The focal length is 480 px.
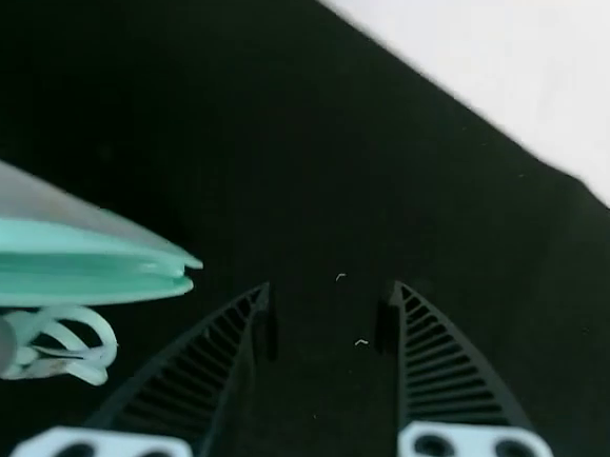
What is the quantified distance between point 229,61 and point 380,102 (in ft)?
0.40

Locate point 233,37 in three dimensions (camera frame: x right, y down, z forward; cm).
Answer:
(-5.5, -14.6, 36.2)

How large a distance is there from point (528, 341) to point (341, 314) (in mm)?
146

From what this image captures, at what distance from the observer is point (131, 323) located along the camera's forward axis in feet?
0.92

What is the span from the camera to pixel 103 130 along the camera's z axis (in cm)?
32.3

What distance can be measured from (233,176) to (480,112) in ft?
0.70

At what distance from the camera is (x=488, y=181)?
0.39 meters

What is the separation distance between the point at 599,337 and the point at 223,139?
32.5 centimetres

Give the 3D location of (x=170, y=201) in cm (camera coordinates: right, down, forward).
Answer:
(-9.1, -1.8, 32.1)

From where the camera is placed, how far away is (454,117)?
1.286 feet

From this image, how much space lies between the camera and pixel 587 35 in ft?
1.26

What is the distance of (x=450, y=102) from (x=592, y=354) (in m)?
0.22

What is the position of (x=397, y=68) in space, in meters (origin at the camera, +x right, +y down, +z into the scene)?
(0.075, -0.130, 0.388)

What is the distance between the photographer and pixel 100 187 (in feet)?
1.02

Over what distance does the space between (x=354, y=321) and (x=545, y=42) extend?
0.893 feet

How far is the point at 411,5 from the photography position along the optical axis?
38.0 cm

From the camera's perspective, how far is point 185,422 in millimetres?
86

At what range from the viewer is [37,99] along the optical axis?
31.9 cm
